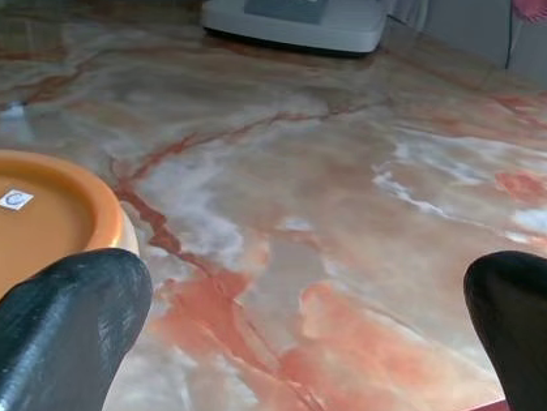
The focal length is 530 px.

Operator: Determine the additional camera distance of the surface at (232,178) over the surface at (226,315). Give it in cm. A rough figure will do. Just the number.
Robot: 12
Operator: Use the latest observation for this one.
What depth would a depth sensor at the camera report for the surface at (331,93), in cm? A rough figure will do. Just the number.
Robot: 57
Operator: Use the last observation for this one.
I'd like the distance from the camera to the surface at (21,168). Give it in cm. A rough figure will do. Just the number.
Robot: 25
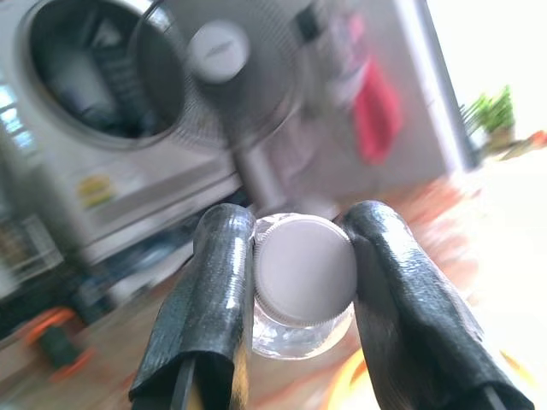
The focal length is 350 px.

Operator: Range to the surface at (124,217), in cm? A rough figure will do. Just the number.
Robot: 103
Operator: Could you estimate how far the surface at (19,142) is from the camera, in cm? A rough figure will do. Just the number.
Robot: 95
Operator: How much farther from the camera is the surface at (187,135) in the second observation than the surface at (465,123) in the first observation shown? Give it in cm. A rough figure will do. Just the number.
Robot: 24
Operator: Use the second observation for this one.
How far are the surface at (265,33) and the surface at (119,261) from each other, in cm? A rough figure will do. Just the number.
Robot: 74
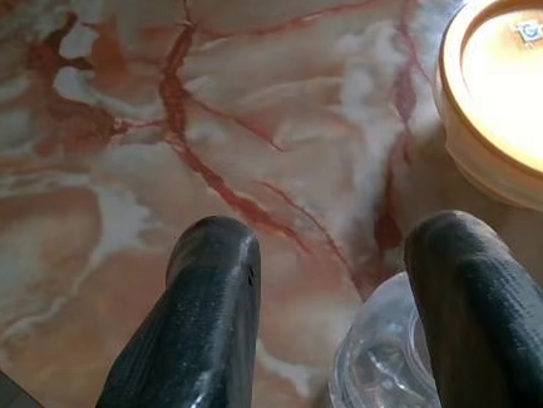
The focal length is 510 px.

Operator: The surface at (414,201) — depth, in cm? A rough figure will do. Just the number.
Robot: 27
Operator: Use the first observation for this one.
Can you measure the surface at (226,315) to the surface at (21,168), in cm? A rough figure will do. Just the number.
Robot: 12
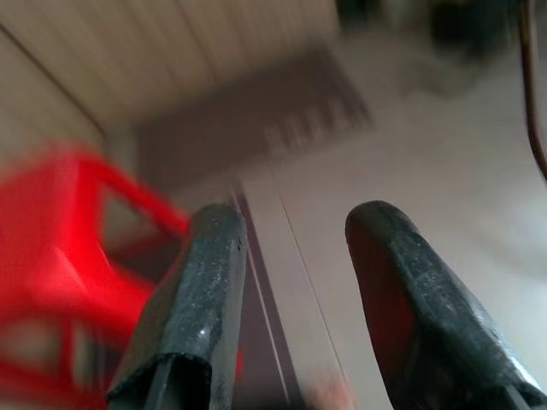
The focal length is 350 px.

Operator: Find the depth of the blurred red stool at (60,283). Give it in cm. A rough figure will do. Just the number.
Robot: 36
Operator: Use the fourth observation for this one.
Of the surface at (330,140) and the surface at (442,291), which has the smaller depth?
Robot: surface at (442,291)
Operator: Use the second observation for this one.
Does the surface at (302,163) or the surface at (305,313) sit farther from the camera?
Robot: surface at (302,163)
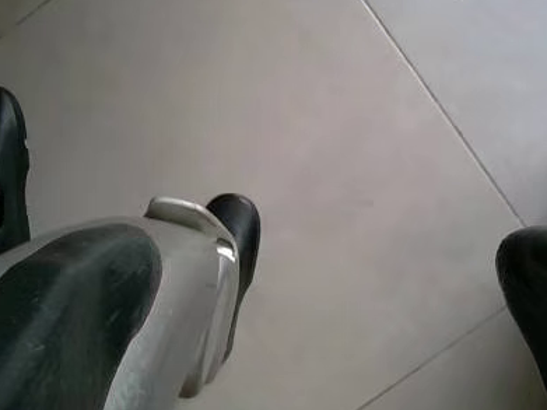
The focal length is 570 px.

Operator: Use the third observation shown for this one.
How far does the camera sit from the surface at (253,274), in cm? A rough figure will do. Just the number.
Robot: 9
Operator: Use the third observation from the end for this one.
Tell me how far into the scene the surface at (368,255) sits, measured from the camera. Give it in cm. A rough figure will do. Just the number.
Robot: 26
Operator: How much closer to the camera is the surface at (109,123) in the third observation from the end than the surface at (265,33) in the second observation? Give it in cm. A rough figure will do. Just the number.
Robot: 40
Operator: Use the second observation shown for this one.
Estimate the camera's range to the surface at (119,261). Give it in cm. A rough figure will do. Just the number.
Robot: 101
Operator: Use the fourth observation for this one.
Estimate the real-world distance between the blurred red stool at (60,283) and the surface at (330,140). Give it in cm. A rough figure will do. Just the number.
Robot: 77
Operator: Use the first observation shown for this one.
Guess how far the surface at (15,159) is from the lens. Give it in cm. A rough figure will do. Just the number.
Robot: 25
